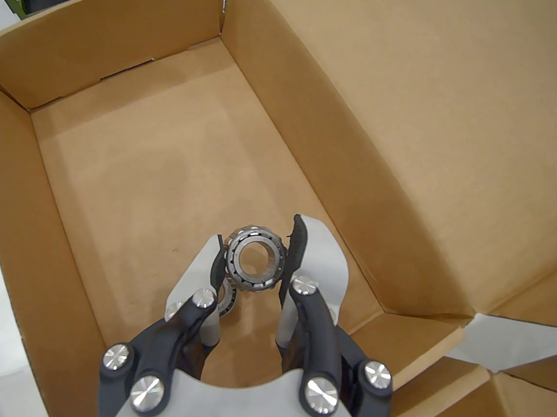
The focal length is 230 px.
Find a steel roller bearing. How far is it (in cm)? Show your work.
Position in the image: (249, 235)
Opposite edges: (251, 290), (258, 226)
Apparent size = √((258 - 251)² + (290 - 226)²) = 64 px
Actual size ≈ 3.4 cm
Depth = focal length × actual size / apparent size = 230 × 3.4 / 64 = 12.2 cm
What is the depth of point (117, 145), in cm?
19.5
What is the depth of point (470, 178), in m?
0.119
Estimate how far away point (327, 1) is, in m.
0.147
